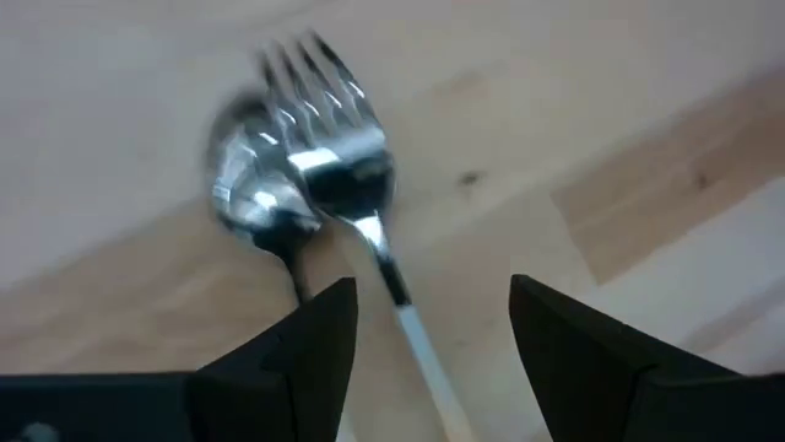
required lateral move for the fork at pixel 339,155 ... left
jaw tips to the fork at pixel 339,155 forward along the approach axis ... 2.6 cm
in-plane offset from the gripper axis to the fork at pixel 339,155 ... left 2.8 cm, then up 3.4 cm
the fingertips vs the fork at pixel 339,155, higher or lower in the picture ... lower
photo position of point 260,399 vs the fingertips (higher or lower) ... lower
